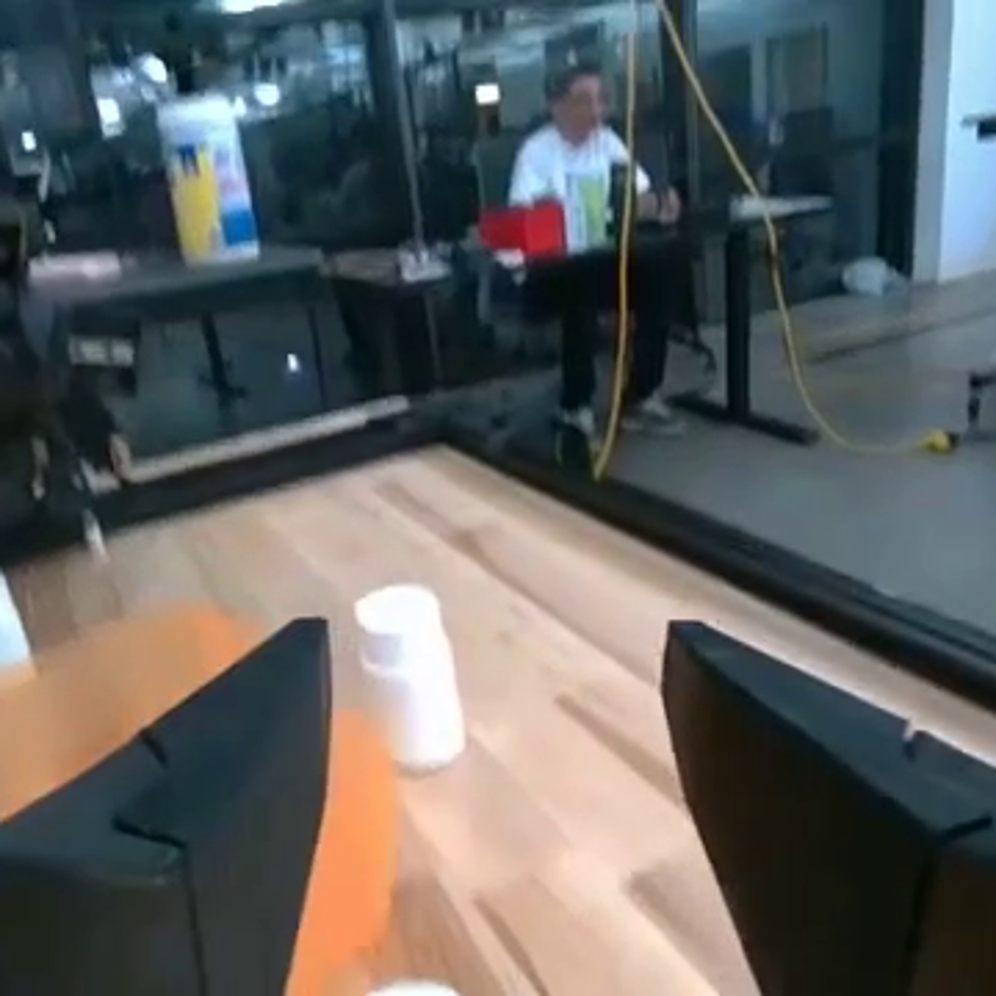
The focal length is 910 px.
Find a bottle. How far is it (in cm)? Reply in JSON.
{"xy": [410, 673], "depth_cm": 37.3}
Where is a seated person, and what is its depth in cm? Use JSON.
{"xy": [576, 172], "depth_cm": 299.8}
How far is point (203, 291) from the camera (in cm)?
133.0
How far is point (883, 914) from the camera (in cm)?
6.5
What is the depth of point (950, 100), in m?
4.498
